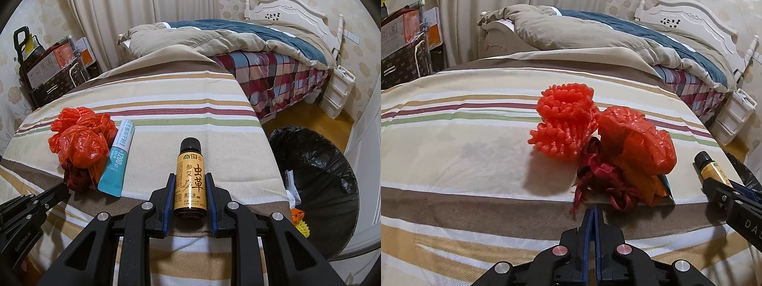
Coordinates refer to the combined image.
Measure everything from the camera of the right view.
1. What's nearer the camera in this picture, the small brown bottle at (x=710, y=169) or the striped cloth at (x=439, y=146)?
the striped cloth
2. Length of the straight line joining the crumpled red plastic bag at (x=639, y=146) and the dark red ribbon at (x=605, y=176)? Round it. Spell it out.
three centimetres
